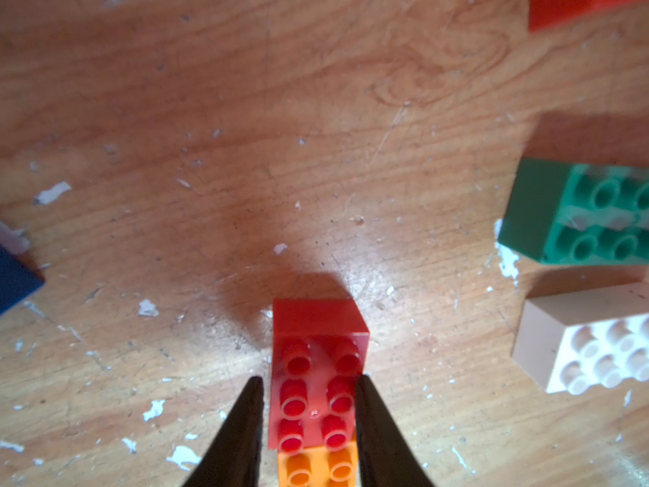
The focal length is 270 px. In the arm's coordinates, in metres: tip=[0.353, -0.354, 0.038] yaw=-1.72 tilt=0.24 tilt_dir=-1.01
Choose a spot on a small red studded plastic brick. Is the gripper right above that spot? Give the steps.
Small red studded plastic brick: at (316, 371)
Where the gripper would land: (308, 391)
Gap right in the picture ≈ 0.002 m
Gap up in the picture ≈ 0.010 m
Picture right, in the arm's axes = (cos(yaw), sin(yaw)) = (cos(-1.72), sin(-1.72)) = (-0.149, -0.989)
Picture up, in the arm's axes = (-sin(yaw), cos(yaw)) = (0.989, -0.149)
Move = gap right × picture right + gap up × picture up = 0.002 × (-0.149, -0.989) + 0.010 × (0.989, -0.149) = (0.010, -0.003) m
Goal = tip + move = (0.353, -0.354) + (0.010, -0.003) = (0.363, -0.357) m
Length of the move = √(0.010² + (-0.003)²) = 0.010 m
Lined up (within 0.02 m)? 0.010 < 0.02, so yes
